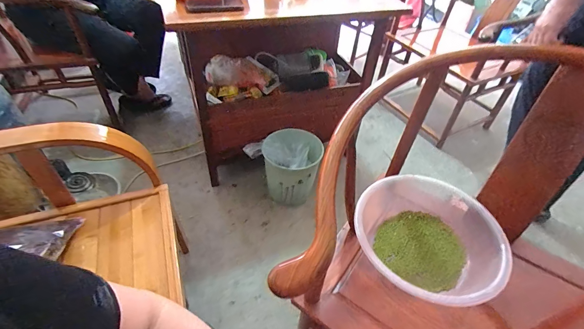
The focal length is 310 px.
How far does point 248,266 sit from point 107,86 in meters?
1.268

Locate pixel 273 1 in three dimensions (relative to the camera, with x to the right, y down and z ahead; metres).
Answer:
(-0.061, -0.531, 1.006)

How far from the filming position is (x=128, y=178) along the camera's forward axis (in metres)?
1.297

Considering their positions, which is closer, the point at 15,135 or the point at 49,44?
the point at 15,135

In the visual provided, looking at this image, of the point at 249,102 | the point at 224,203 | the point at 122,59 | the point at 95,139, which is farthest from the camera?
the point at 122,59

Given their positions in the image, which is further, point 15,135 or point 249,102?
point 249,102

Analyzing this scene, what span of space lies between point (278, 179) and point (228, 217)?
0.265 meters

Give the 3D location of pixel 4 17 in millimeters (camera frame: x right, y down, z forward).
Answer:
(-1116, -571, 1195)

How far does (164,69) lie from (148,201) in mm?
1525

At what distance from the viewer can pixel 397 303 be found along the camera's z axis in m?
0.621

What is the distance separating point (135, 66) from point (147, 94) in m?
0.155

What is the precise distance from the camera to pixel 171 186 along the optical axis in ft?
4.299

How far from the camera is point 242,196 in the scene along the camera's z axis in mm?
1279

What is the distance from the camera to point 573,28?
743 mm

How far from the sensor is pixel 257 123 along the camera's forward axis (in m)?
1.173

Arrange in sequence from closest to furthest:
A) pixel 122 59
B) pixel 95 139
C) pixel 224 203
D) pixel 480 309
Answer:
pixel 480 309 < pixel 95 139 < pixel 224 203 < pixel 122 59

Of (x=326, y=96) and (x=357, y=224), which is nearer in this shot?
(x=357, y=224)

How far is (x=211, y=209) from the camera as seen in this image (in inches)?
49.24

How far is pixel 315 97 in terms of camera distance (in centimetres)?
121.3

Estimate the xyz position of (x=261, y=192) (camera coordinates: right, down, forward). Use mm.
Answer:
(-126, 115, 1283)

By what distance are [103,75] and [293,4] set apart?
1.131m

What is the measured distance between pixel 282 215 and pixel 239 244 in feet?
0.650

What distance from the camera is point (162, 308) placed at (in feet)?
1.163
